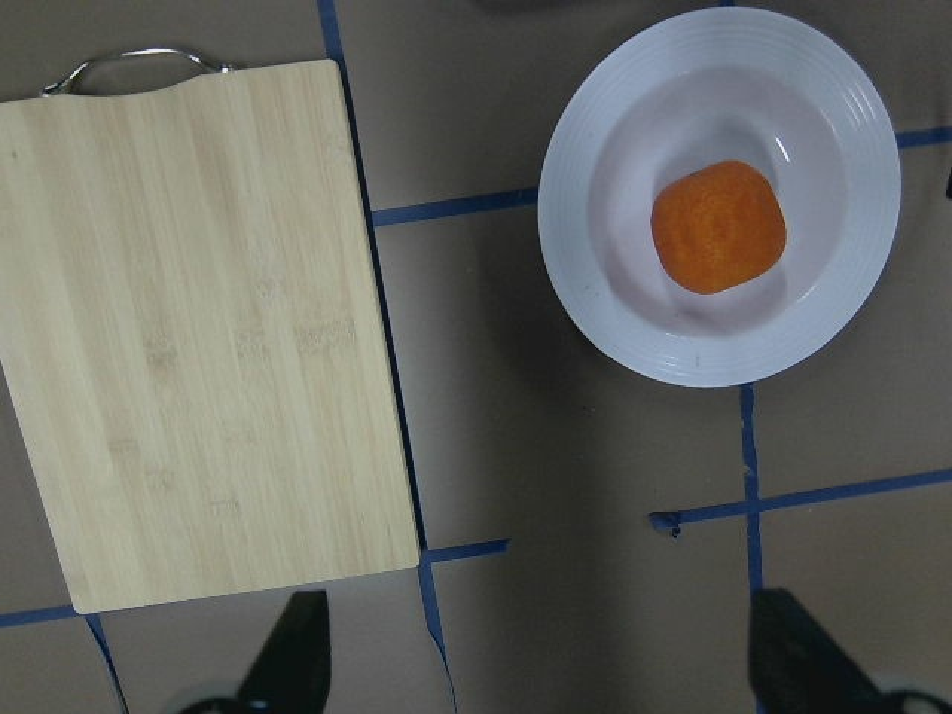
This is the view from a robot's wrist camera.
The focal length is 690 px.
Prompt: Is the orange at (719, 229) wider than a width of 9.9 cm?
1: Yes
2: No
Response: 2

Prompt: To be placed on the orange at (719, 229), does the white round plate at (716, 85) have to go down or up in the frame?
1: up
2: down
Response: 2

